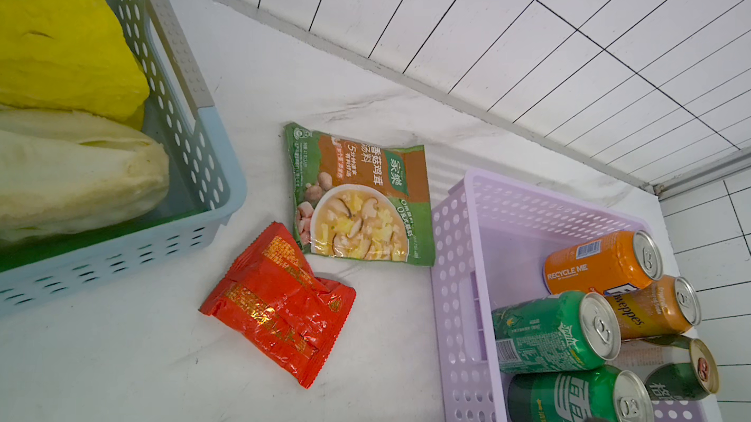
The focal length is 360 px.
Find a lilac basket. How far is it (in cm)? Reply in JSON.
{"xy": [502, 223], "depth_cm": 42.7}
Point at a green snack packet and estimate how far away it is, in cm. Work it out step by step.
Position in the image: (361, 194)
Endpoints: (353, 258), (364, 143)
Span in the image = √((364 − 353)² + (258 − 143)²) = 116 px
Actual span ≈ 11.3 cm
Depth = focal length × actual span ÷ span in the image = 360 × 11.3 ÷ 116 = 35.1 cm
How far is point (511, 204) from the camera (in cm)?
39.0
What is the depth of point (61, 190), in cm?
17.4
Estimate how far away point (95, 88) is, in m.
0.196
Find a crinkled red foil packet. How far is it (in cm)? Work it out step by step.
Position in the image: (287, 309)
Endpoints: (233, 262), (337, 338)
Span in the image = √((337 − 233)² + (338 − 262)²) = 129 px
Actual span ≈ 9.9 cm
Depth = focal length × actual span ÷ span in the image = 360 × 9.9 ÷ 129 = 27.6 cm
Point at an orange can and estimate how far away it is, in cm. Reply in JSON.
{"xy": [612, 264], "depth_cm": 38.6}
